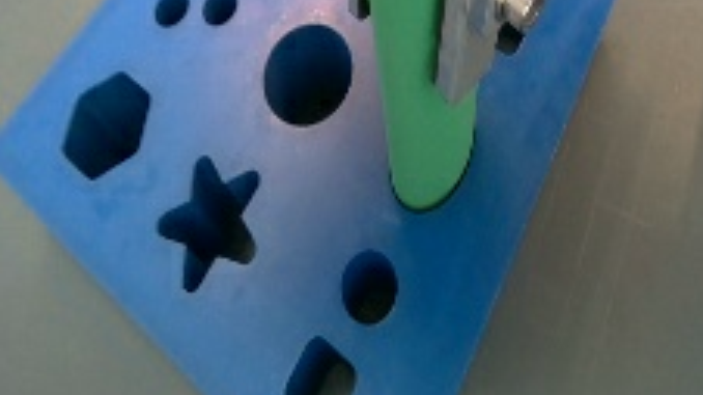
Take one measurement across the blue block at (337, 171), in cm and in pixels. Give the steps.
Real size ≈ 22.9 cm
Edges: (71, 45), (512, 255)
Size in the image = √((512 − 71)² + (255 − 45)²) = 488 px
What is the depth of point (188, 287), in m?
0.202
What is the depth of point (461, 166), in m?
0.197
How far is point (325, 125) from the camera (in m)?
0.219
